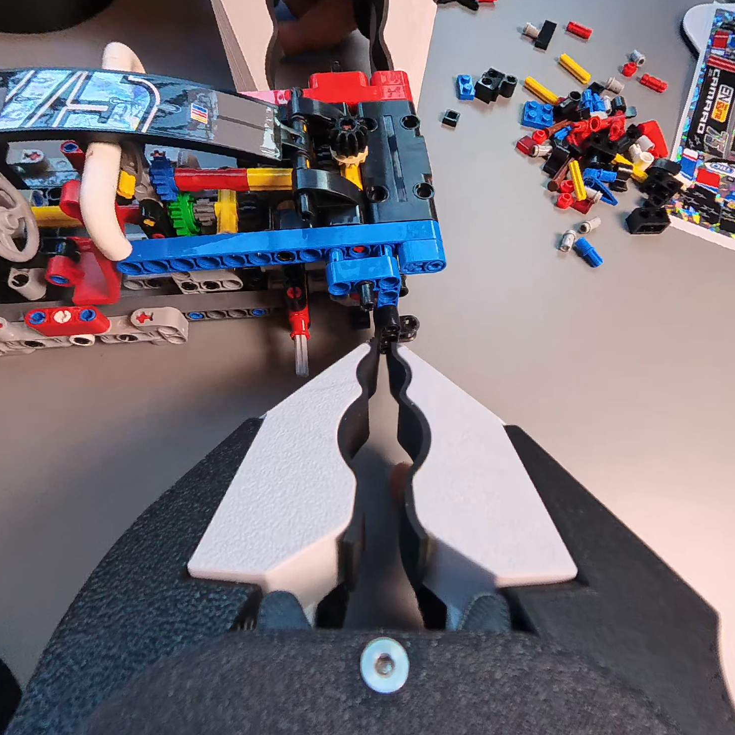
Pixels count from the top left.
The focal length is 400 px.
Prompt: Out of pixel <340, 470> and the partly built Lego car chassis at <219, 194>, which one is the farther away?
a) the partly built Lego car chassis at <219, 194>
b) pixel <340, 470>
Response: a

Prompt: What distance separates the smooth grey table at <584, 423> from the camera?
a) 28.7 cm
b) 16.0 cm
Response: b

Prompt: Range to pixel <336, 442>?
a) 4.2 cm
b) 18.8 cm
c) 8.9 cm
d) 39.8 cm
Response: c

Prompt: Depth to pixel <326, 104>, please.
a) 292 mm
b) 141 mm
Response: b

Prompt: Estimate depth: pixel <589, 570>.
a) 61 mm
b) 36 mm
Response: a

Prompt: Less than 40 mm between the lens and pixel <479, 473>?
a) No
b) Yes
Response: a

